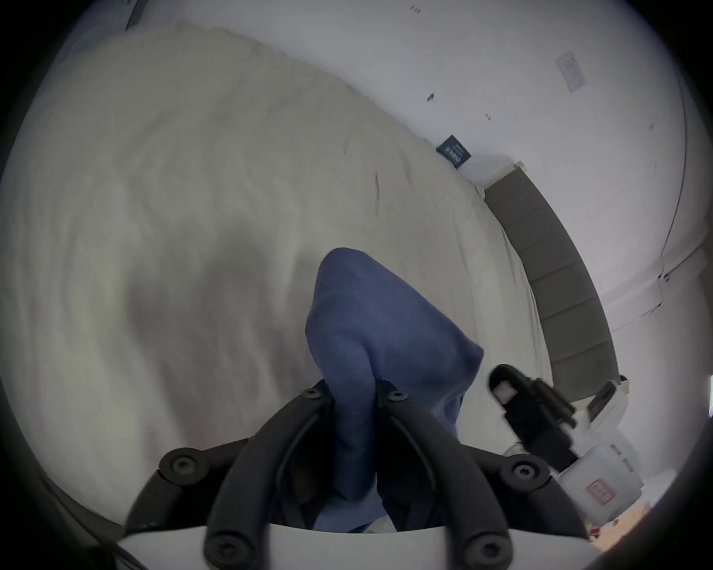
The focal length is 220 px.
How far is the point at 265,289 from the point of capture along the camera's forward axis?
0.16 meters

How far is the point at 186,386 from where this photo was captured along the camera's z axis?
0.324 ft

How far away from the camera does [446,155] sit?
961 mm

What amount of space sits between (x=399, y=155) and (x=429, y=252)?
0.901 ft

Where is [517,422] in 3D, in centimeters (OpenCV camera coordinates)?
(15.0, 12.9, 14.0)

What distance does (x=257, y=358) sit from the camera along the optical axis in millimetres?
135

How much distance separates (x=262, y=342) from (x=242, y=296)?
3.7 cm

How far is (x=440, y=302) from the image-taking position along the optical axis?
0.31 metres

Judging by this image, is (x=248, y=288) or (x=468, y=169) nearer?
(x=248, y=288)

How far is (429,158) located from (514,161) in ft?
2.45

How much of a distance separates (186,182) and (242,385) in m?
0.17

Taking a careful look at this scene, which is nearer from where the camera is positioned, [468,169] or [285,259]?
[285,259]

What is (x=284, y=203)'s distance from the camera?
198mm

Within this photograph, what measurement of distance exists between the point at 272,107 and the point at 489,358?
0.56 meters

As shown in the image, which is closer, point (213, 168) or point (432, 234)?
point (213, 168)

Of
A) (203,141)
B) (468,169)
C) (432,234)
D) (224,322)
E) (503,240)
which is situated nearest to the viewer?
(224,322)

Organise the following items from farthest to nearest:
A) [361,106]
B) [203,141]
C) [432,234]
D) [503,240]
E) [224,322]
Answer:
[503,240], [361,106], [432,234], [203,141], [224,322]

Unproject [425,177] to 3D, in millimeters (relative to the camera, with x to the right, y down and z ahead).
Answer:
(172, -269, 486)

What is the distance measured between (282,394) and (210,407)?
5.2 centimetres

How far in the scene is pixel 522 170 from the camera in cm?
83.8

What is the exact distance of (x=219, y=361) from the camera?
0.389 feet

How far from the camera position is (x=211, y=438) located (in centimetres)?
9.4

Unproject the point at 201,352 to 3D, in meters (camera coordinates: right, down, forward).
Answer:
(-0.100, 0.043, 0.113)
